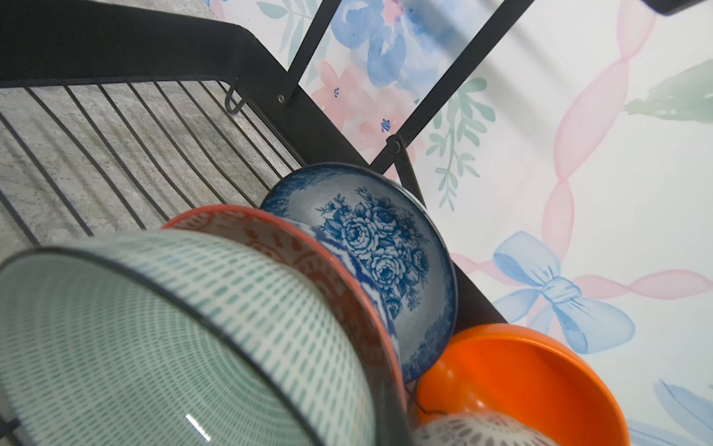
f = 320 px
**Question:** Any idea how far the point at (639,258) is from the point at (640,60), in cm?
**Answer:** About 15.6 centimetres, straight-line.

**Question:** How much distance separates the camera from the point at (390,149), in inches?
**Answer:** The depth is 8.7 inches.

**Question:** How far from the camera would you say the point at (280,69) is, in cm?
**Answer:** Around 25.4 centimetres.

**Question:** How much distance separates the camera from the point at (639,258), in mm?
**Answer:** 279 millimetres or so.

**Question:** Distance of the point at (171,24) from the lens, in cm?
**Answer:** Estimated at 21.2 centimetres.

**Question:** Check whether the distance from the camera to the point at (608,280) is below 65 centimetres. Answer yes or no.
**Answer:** Yes.

